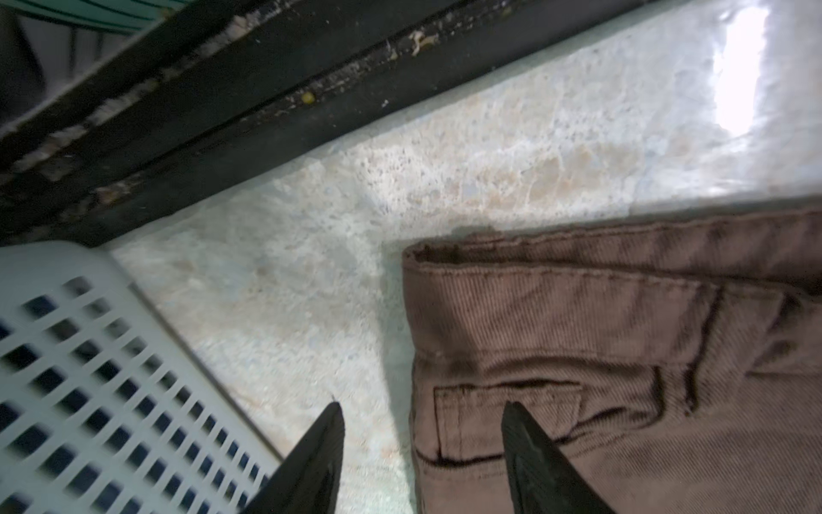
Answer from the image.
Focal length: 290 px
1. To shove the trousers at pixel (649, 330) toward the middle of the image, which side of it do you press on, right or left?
right
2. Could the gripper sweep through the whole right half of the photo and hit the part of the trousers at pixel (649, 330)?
yes
